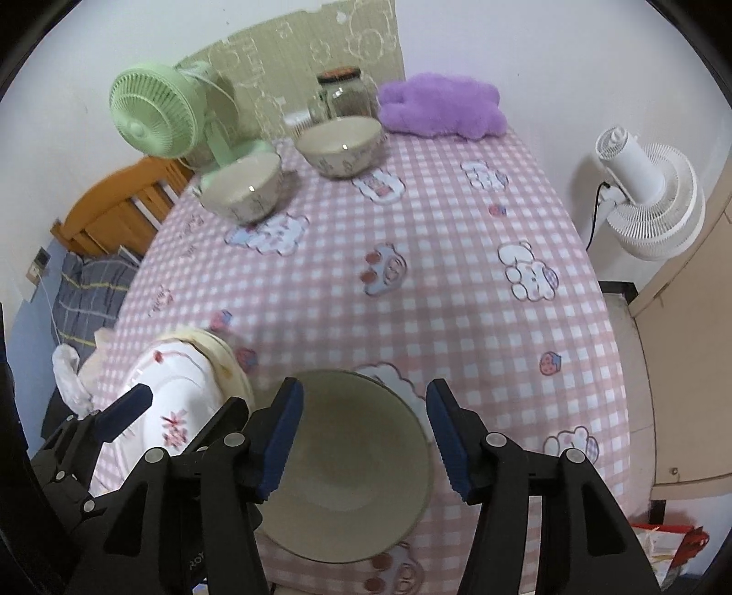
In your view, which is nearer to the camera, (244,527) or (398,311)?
(244,527)

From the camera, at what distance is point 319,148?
37.5cm

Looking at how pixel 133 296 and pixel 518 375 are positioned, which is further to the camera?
pixel 133 296

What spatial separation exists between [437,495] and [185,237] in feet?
1.691

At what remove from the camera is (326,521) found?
5.48 inches

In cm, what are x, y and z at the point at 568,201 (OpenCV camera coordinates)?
(57.0, -31.4, 58.6)

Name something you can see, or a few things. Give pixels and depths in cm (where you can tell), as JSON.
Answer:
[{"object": "white fan", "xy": [650, 197]}, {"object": "olive-green bowl", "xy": [348, 467], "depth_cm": 16.1}]

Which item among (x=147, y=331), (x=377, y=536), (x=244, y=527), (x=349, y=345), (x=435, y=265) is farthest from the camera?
(x=147, y=331)

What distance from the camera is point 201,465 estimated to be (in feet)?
0.216

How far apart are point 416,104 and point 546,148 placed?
348 mm

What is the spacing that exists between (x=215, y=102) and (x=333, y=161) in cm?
40.0

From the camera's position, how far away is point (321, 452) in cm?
16.9

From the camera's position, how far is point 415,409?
22.5 centimetres

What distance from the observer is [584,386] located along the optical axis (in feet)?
0.653

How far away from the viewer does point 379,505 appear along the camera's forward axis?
5.53 inches

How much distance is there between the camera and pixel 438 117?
0.379 meters

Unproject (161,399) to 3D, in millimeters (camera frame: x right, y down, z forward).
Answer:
(-222, 94, 240)

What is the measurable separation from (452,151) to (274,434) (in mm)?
468
